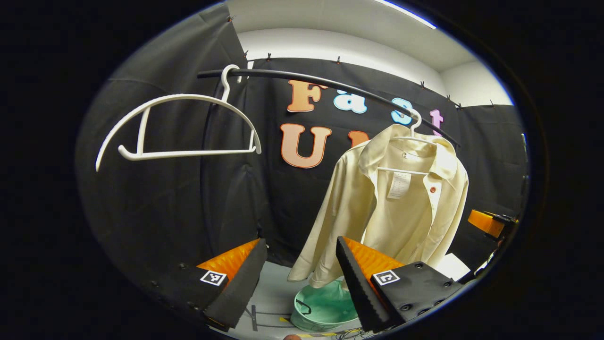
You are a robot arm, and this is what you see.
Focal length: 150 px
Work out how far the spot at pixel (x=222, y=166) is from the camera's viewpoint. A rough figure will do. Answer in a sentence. The spot at pixel (x=222, y=166) sits about 849 mm away.
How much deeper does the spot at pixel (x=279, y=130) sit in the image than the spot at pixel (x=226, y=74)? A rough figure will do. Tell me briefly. Roughly 860 mm.
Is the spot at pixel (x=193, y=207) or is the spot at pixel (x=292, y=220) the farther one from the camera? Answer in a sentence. I'd go with the spot at pixel (x=292, y=220).
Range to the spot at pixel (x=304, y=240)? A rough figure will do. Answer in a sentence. The spot at pixel (x=304, y=240) sits about 1191 mm away.
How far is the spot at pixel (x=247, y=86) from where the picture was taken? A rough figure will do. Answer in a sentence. It's roughly 979 mm from the lens.
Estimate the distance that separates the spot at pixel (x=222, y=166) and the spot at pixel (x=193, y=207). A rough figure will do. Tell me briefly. ~361 mm
